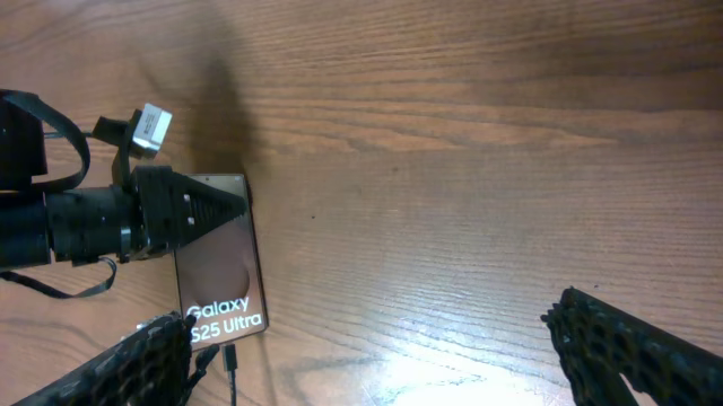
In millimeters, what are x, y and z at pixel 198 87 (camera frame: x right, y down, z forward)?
(-188, -135, 430)

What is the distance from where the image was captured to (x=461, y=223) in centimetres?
29.3

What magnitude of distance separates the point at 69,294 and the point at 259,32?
432mm

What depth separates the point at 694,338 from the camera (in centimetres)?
22.8

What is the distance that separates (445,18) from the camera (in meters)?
0.310

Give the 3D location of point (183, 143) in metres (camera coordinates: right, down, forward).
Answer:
(-0.207, -0.069, 0.434)

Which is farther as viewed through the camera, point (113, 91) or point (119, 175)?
point (113, 91)

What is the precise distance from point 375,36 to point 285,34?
10.5 cm

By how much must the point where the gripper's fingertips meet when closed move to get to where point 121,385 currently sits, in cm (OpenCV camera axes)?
(-4.7, 0.2, -2.3)

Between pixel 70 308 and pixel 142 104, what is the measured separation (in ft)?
1.003

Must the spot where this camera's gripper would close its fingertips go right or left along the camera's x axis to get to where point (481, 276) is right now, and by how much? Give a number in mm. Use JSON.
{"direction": "right", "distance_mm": 96}

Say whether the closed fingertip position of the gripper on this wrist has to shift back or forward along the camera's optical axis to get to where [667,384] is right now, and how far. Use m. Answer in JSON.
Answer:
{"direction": "back", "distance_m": 0.030}

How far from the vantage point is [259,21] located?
15.65 inches

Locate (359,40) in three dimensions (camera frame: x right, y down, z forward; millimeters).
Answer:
(2, -152, 343)

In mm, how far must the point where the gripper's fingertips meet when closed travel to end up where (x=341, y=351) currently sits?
256

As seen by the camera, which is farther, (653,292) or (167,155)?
(167,155)

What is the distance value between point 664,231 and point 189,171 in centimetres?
44.4

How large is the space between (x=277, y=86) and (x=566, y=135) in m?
0.272

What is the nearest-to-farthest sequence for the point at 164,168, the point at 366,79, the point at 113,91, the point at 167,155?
the point at 164,168, the point at 366,79, the point at 167,155, the point at 113,91

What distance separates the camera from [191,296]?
13.49 inches

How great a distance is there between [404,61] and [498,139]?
10.8cm

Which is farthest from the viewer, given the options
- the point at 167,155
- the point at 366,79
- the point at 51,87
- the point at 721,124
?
the point at 51,87

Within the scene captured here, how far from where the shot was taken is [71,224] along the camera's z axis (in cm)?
26.0

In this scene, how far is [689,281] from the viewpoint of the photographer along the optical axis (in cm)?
23.1

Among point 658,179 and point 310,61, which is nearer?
point 658,179

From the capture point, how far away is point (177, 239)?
0.301 meters

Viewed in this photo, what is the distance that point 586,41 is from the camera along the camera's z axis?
0.867 ft
